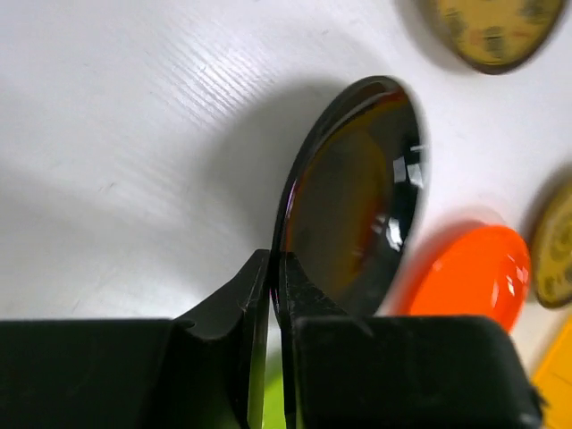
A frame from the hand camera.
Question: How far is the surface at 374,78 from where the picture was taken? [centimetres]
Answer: 19.4 centimetres

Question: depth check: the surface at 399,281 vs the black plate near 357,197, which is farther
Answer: the surface at 399,281

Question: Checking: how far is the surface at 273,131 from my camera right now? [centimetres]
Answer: 18.4 centimetres

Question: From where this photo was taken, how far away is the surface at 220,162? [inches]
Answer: 6.9 inches

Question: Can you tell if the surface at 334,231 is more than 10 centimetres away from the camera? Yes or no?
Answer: yes

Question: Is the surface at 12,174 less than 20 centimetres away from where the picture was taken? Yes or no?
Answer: yes

